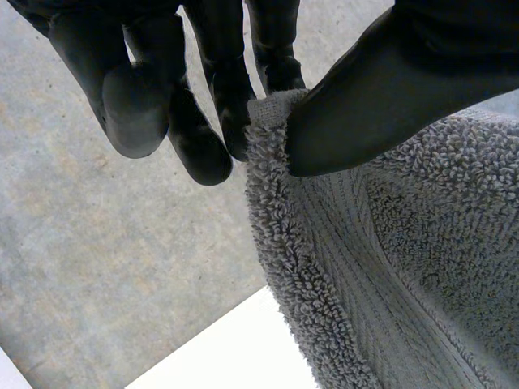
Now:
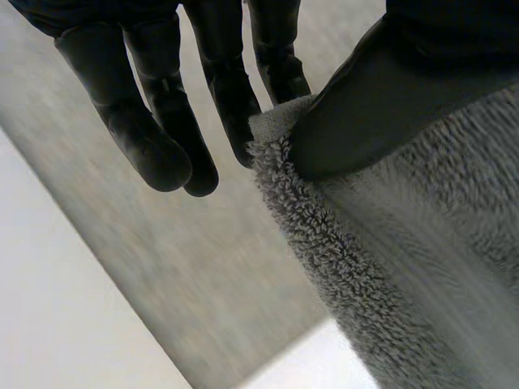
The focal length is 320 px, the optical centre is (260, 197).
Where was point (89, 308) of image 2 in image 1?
out of view
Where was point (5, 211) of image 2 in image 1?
out of view
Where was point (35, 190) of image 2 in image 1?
out of view
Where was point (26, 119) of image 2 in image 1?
out of view
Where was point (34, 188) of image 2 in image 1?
out of view
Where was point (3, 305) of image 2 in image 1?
out of view
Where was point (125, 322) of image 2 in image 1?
out of view
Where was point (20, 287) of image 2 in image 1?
out of view
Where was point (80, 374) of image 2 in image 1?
out of view
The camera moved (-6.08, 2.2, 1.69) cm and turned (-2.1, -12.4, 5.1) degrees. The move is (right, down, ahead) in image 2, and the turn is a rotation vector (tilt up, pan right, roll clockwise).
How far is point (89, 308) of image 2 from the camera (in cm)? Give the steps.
In image 1: out of view, so can't triangulate
Depth ≈ 58.1 cm
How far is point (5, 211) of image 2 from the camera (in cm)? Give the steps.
In image 1: out of view, so can't triangulate
Depth ≈ 57.4 cm
